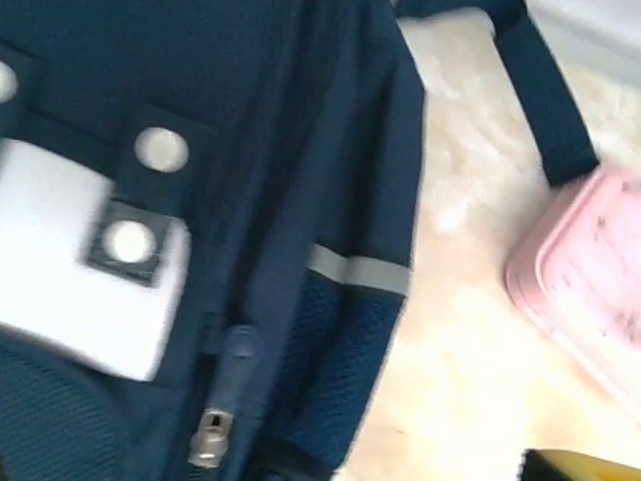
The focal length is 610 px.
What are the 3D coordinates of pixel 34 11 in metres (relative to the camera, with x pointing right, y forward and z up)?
(-0.096, 0.195, 0.077)

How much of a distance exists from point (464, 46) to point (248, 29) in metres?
0.164

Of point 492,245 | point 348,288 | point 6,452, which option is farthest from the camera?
point 492,245

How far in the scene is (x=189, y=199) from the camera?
20.5cm

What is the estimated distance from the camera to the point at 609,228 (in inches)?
11.69

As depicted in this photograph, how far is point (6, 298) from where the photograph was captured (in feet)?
0.580

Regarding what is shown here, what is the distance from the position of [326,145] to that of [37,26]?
0.108 m

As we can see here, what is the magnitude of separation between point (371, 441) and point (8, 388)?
0.501 feet

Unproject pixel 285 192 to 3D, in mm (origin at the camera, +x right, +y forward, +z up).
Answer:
(-13, 219, 17)

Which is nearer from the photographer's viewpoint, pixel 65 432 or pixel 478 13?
pixel 65 432

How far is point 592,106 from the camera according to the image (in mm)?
359

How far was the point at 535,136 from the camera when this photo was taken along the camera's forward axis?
13.15 inches

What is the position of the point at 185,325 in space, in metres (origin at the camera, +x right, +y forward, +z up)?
(-0.046, 0.201, -0.029)

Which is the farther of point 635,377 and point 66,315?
point 635,377

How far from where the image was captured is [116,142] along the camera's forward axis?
19.8 centimetres

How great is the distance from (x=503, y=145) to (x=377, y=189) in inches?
4.86

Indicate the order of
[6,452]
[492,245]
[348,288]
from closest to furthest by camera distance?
[6,452] → [348,288] → [492,245]

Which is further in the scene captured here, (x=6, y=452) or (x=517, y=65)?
(x=517, y=65)

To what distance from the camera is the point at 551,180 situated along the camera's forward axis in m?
0.329

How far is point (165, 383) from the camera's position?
0.650 ft

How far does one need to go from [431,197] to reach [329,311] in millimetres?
101

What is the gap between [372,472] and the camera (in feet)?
0.847
